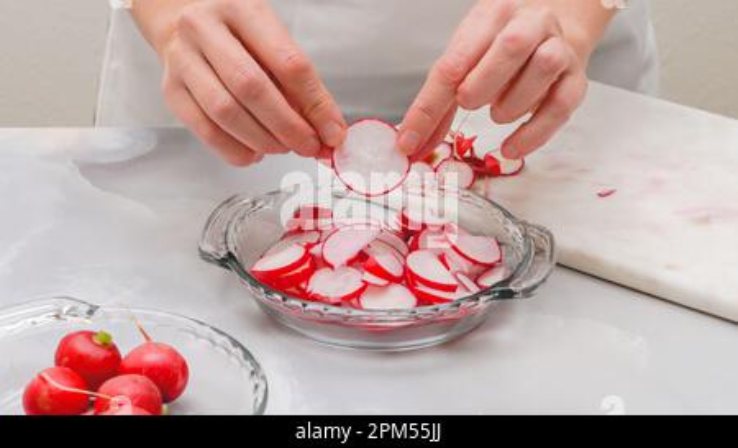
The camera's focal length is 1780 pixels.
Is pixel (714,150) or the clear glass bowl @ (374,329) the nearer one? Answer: clear glass bowl @ (374,329)
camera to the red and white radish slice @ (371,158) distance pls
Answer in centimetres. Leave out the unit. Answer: 91.2
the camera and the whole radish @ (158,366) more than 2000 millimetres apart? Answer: No
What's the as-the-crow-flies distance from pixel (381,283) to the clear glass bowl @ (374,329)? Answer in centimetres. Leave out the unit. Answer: 2.4
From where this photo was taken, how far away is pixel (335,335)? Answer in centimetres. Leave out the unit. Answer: 86.0
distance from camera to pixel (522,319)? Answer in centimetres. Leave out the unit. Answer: 89.3
